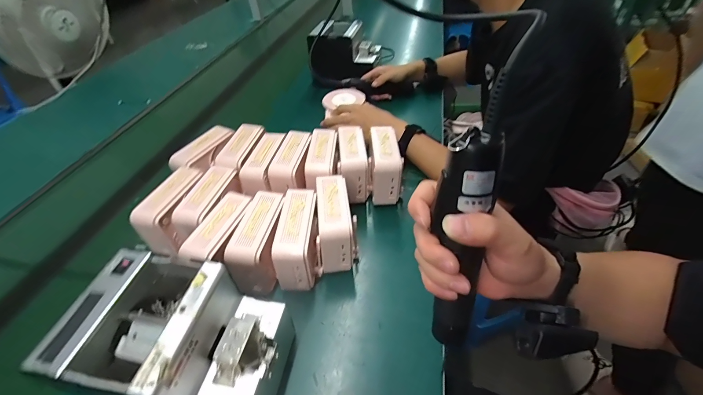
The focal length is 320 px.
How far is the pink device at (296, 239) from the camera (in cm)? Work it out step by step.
Edges: (295, 189), (293, 290)
Real size ≈ 15.0 cm
Size in the image = √((295 - 293)² + (290 - 189)²) = 101 px
Distance = focal length × real size / size in the image = 320 × 15.0 / 101 = 47.5 cm
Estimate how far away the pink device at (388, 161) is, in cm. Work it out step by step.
Edges: (386, 126), (388, 205)
Real size ≈ 14.4 cm
Size in the image = √((388 - 386)² + (205 - 126)²) = 79 px
Distance = focal length × real size / size in the image = 320 × 14.4 / 79 = 58.3 cm
